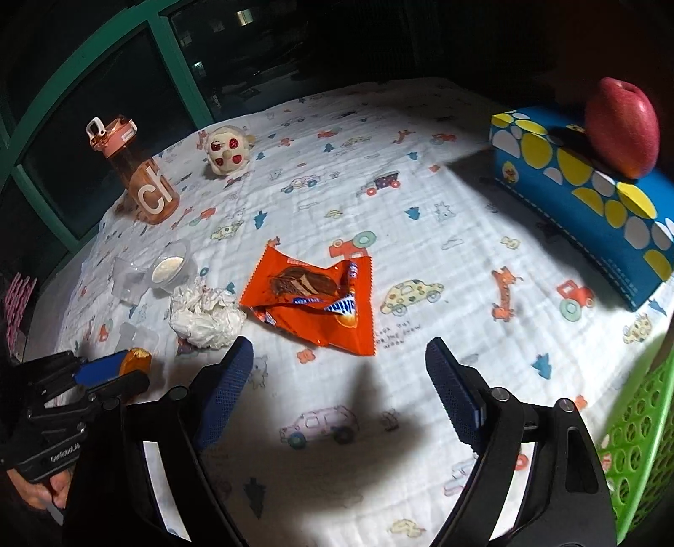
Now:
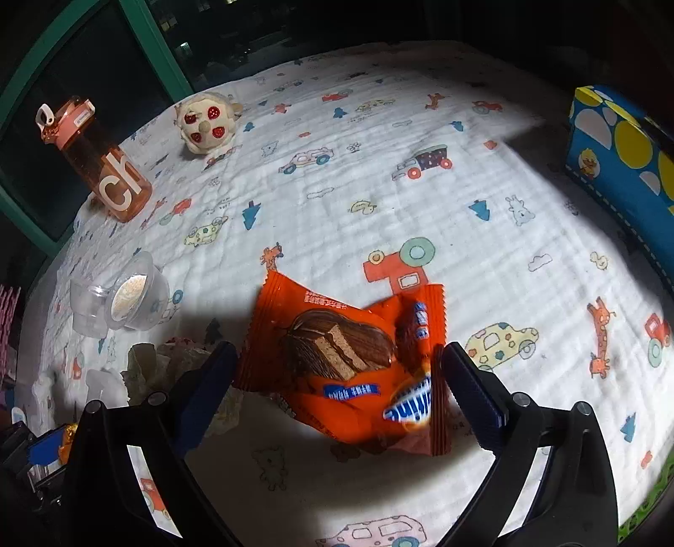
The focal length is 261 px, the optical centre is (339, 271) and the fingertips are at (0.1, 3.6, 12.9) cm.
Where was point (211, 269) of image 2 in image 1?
[230, 253]
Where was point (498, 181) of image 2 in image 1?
[432, 193]
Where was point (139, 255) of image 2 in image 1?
[177, 242]
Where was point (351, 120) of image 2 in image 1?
[336, 153]
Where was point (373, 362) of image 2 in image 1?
[323, 293]
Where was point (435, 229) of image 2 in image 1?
[378, 226]
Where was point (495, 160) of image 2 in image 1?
[434, 179]
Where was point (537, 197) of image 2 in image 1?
[461, 202]
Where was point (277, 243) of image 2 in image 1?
[276, 237]
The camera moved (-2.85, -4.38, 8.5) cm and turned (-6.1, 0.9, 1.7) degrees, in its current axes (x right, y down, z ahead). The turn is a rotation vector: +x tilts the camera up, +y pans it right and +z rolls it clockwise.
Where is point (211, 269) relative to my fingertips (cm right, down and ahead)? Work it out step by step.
In image 1: (230, 253)
Lens distortion: small
With the camera's turn undone = (230, 253) rotated by (6.1, -0.9, -1.7) degrees = (223, 228)
Shift in y = 228 - 269 = -41 px
Pixels from centre = 228 - 271 = -43 px
Depth = (focal length * move down - pixels from centre * move ahead) / shift = (261 * (-4.38) - (-43) * 8.5) / (-41) = (-1143.18 - (-365.5)) / (-41) = -777.68 / (-41) = 19.0 cm
Right of the camera ≈ -10.2 cm
Down from the camera ≈ -0.2 cm
Offset = (right, down, depth) - fingertips = (-10.2, -0.2, 19.0) - (0.1, 3.6, 12.9) = (-10.3, -3.8, 6.1) cm
If I closed now, would that point be between the fingertips? no
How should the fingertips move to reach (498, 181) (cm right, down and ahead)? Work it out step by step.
In image 1: (432, 193)
Lens distortion: too large to triangulate
Depth ≈ 16.1 cm
Right of the camera ≈ 12.1 cm
Down from the camera ≈ -6.8 cm
Offset = (right, down, depth) - fingertips = (12.1, -6.8, 16.1) - (0.1, 3.6, 12.9) = (12.0, -10.4, 3.2) cm
If I closed now, would that point be between the fingertips? no
